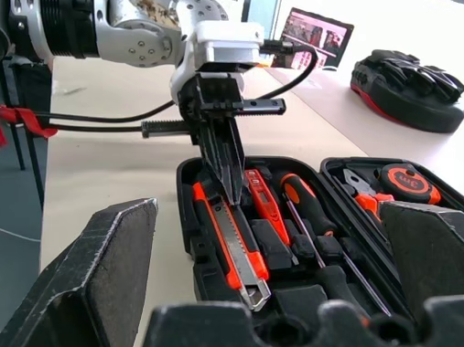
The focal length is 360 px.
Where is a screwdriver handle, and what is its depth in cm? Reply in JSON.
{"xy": [295, 187], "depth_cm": 31.9}
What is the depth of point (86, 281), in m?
0.058
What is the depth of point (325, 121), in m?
0.571
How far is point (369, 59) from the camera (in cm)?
64.0
